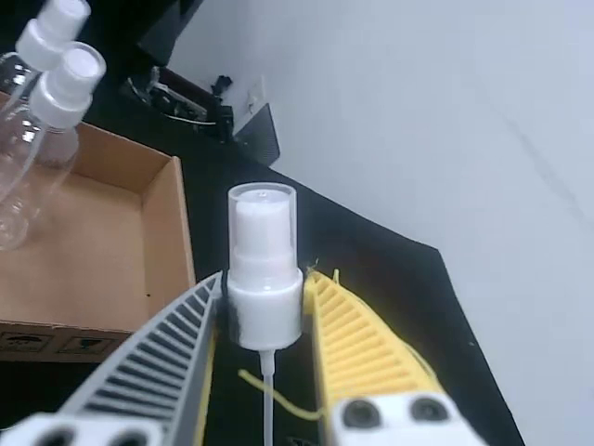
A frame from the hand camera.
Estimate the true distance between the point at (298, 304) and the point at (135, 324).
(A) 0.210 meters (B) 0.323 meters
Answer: A
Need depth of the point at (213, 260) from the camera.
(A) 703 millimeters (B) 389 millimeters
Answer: B
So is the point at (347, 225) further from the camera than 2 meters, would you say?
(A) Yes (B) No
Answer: B
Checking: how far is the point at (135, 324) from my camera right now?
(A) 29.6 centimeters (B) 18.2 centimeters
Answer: A
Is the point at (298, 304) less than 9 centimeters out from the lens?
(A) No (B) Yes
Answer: A
